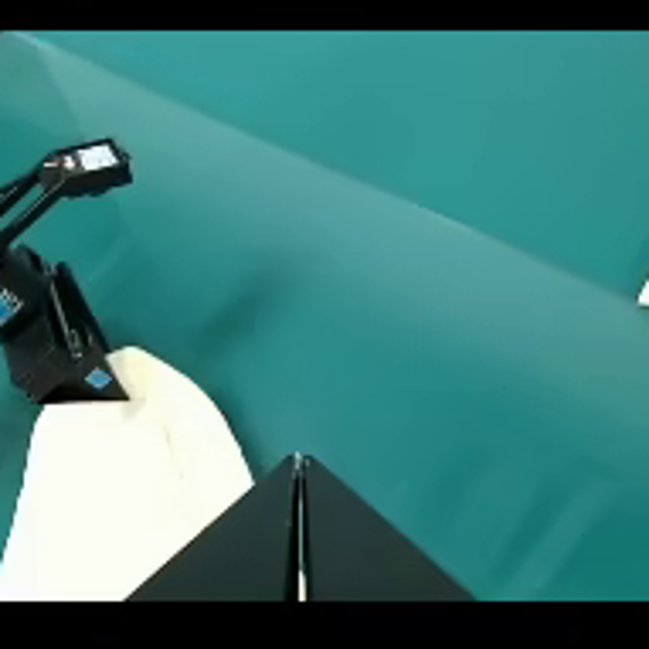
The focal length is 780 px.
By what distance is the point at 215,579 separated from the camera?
12.8 cm

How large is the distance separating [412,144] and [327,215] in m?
0.105

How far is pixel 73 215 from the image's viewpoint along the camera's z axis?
0.713 meters

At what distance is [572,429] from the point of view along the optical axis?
57.4 centimetres

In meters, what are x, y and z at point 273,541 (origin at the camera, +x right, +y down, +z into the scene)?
(-0.010, 0.041, 0.145)

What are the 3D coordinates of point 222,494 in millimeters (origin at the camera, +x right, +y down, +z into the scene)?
(-70, 118, 532)

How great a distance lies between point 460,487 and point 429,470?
0.024 meters

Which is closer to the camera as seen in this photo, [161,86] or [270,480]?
[270,480]

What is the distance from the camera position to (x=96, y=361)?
1.800ft

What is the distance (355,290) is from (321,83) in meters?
0.239

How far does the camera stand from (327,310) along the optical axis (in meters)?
0.639

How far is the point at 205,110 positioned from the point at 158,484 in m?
0.397

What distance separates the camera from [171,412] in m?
0.570

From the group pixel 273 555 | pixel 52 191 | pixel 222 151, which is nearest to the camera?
pixel 273 555

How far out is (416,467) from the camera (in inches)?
22.32

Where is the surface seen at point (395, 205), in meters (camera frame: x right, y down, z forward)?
(0.061, -0.102, 0.684)

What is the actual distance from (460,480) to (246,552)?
0.441 metres

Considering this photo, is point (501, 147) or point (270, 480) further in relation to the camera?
point (501, 147)

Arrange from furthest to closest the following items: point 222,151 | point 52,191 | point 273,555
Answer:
point 222,151
point 52,191
point 273,555

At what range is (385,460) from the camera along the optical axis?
57.1 centimetres

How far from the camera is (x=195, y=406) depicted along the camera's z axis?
577mm

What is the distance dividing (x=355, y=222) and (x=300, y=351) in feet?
0.432

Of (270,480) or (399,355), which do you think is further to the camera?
(399,355)
